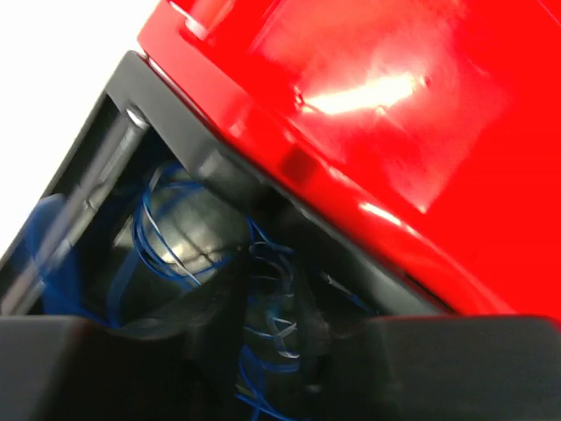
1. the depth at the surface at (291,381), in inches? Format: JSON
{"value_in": 6.6}
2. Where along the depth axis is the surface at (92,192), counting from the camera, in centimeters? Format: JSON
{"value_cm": 11.0}
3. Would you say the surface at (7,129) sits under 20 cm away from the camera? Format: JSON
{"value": true}
